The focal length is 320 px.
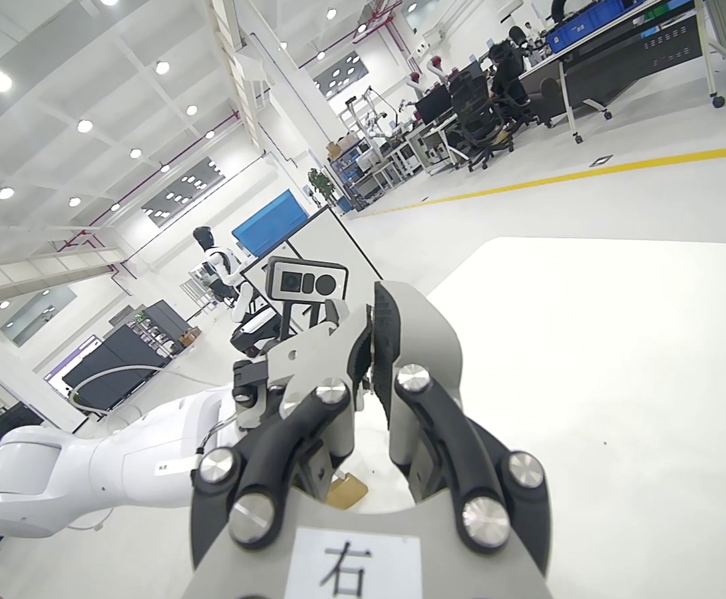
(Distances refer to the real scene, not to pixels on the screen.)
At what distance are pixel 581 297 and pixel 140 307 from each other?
740.7 cm

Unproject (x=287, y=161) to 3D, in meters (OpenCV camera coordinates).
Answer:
(-1.537, -2.845, 6.386)

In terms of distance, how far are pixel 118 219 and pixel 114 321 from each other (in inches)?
81.16

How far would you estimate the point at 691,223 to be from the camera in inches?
53.06

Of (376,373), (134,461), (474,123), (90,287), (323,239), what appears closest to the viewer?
(376,373)

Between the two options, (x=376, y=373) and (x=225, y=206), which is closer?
(x=376, y=373)

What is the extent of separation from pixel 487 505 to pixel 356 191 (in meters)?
6.619

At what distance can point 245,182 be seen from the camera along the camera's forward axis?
6386mm

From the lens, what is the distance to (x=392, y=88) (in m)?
6.305

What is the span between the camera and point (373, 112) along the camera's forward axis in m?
6.186

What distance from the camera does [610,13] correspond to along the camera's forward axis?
2111 mm

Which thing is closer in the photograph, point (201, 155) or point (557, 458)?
point (557, 458)

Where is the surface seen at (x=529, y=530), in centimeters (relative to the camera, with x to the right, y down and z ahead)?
(3.6, 5.0, 6.6)

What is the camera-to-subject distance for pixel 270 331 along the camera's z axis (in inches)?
91.64

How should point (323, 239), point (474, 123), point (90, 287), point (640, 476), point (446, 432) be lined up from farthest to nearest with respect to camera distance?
point (90, 287) > point (474, 123) > point (323, 239) > point (640, 476) > point (446, 432)

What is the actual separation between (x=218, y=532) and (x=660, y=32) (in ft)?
11.011

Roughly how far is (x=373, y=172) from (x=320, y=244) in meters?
4.669

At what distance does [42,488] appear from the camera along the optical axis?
310mm

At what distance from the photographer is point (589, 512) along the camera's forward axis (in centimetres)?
21.8

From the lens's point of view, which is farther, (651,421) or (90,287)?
(90,287)

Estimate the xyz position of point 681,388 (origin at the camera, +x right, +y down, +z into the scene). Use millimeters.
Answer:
(251, 70, 239)

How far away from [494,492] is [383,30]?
27.165ft

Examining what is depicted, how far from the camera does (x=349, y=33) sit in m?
6.031
